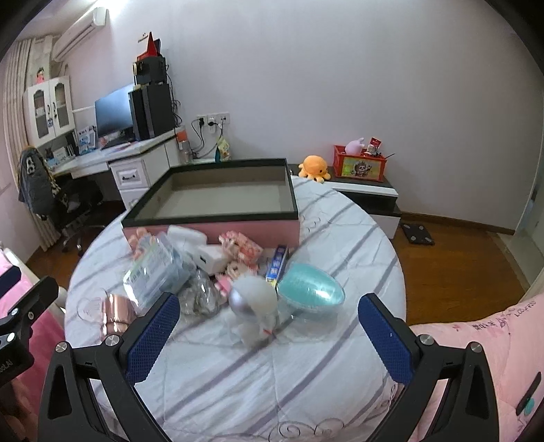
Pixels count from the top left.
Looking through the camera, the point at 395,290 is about 0.232 m away.
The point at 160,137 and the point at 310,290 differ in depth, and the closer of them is the point at 310,290.
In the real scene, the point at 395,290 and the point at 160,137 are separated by 1.425 m, point to point.
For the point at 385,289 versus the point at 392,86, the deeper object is the point at 392,86.
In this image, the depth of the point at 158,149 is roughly 1.164 m.
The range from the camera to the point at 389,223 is 1.228 m.
